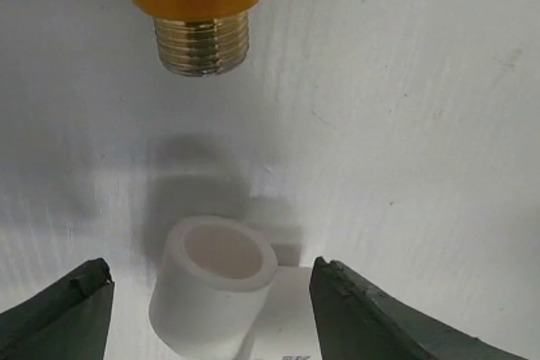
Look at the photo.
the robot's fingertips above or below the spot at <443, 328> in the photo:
above
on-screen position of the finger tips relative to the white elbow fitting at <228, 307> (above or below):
above
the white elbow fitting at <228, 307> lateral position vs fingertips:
5 mm to the right
